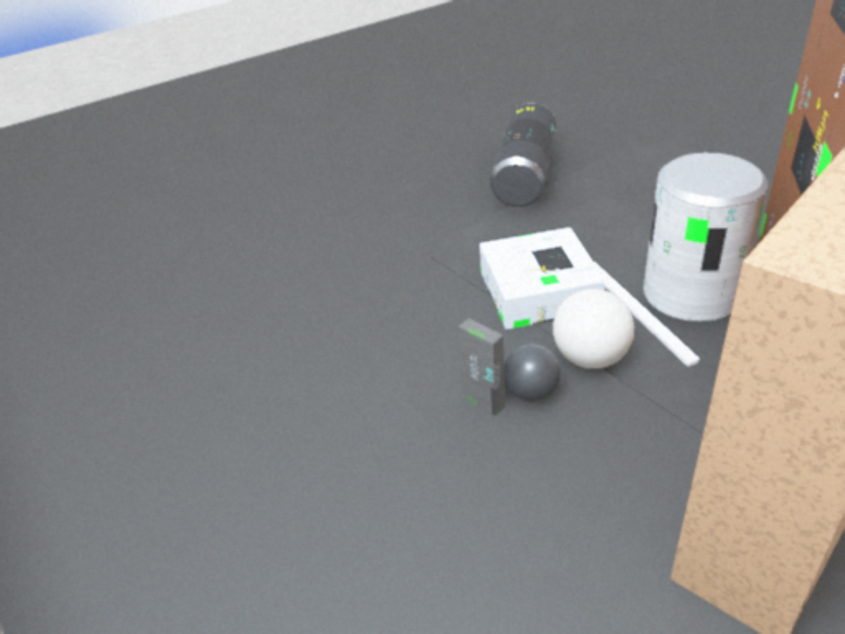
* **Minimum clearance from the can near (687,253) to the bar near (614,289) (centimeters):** 0.7
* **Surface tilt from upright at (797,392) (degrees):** 0
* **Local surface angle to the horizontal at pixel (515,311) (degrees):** 90
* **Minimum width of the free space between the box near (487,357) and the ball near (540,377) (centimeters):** 0.4
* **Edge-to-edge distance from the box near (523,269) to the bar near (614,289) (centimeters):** 0.8
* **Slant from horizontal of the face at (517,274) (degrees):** 0
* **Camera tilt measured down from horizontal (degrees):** 39
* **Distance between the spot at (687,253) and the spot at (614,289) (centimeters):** 8.3
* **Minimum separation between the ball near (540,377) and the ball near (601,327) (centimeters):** 1.0
